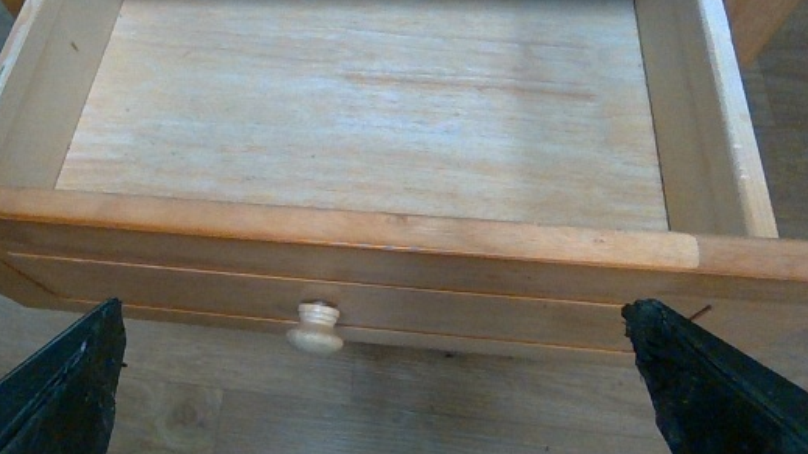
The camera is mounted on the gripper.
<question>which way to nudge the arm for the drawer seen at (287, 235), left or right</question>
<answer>left</answer>
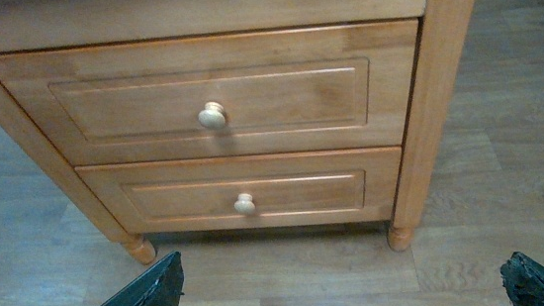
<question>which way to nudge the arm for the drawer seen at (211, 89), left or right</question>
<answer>left</answer>
